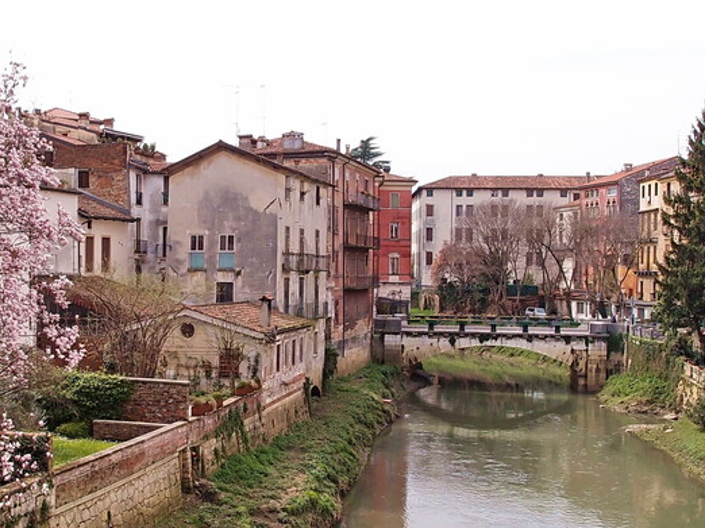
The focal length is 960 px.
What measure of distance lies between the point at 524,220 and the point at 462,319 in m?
19.0

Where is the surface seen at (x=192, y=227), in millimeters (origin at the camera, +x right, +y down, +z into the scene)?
(-6179, -1406, 36604)

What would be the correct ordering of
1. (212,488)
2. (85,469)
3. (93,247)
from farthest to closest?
(93,247) → (212,488) → (85,469)

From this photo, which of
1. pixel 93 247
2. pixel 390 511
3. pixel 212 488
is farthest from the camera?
pixel 93 247

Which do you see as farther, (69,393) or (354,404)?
(354,404)

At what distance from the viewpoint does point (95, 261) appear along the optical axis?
34338 millimetres

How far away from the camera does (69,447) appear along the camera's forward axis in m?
19.1

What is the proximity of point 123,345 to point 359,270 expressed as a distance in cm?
2557

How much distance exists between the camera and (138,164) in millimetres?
38524

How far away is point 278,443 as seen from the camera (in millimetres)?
27005

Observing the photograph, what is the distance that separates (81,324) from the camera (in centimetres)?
2709

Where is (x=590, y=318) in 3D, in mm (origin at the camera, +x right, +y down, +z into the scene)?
(14921, 3433, 61150)

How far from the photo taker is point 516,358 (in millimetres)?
59847

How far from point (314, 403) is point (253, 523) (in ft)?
51.3

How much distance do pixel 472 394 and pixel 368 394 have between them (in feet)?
36.3

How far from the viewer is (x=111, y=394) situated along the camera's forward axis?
68.8 feet

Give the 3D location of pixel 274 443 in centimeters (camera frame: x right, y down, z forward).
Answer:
(-220, 510, 2681)

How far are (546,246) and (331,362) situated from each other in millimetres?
26840

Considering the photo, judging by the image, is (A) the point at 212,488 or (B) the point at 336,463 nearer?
(A) the point at 212,488

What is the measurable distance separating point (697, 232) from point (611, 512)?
14.0m

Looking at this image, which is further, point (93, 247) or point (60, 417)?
point (93, 247)

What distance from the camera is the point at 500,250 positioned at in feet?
216

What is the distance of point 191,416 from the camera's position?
69.6 feet
